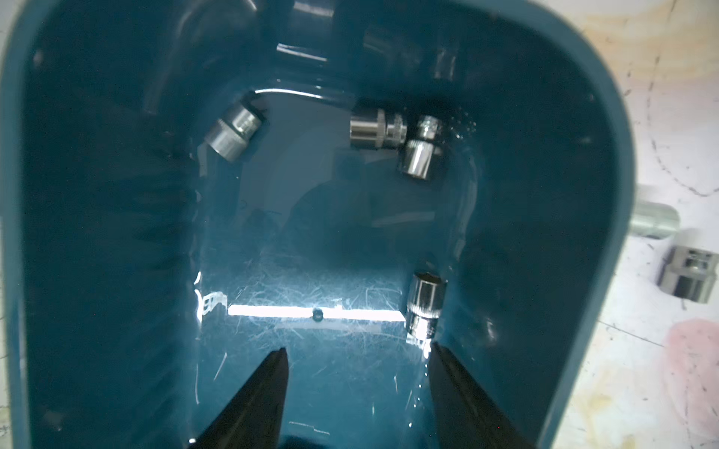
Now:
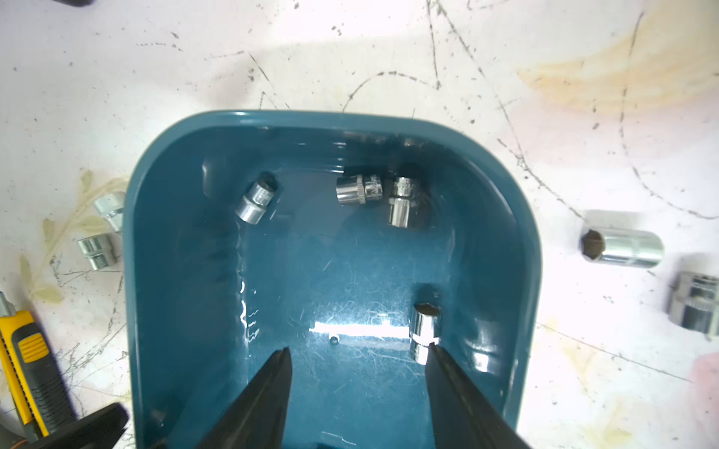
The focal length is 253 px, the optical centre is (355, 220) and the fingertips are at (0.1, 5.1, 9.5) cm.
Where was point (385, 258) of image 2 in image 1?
[386, 216]
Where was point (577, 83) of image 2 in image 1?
[617, 42]
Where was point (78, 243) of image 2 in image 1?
out of view
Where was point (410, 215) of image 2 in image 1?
[431, 164]
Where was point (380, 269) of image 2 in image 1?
[380, 230]
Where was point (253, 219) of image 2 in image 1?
[230, 153]
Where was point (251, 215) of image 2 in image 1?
[227, 146]
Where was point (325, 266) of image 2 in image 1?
[314, 224]
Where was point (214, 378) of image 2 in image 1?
[150, 364]
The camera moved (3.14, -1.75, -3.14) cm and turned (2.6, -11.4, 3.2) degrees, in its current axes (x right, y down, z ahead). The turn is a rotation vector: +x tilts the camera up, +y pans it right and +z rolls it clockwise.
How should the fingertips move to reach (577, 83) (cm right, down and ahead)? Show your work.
Same point in image 1: (617, 42)
Lens distortion: small
Corrected for the turn = (617, 42) rotated by (-2.6, 11.4, -3.2) degrees = (722, -6)
Disparity in x = 722 - 577 = 145 px
Pixels from centre = 722 - 355 = 367 px
Depth = (focal length * move right - pixels from centre * move ahead) / disparity = (253 * 3.14 - 367 * (-3.14)) / 145 = (794.42 - (-1152.38)) / 145 = 1946.8 / 145 = 13.4 cm
Right of the camera ~ 11.8 cm
Down from the camera ~ -6.8 cm
Offset = (right, down, depth) - fingertips = (11.8, -6.8, 13.4) - (0.1, 5.1, 9.5) = (11.7, -11.9, 3.9) cm
Between the fingers? no
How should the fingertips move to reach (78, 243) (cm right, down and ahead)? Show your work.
Same point in image 1: out of view, so can't triangulate
Depth by eye ~ 18.0 cm
Right of the camera = (x - centre x) * depth / focal length = (78 - 355) * 18.0 / 253 = -19.7 cm
Down from the camera = (y - centre y) * depth / focal length = (243 - 220) * 18.0 / 253 = 1.6 cm
Offset = (right, down, depth) - fingertips = (-19.7, 1.6, 18.0) - (0.1, 5.1, 9.5) = (-19.8, -3.5, 8.5) cm
Between the fingers? no
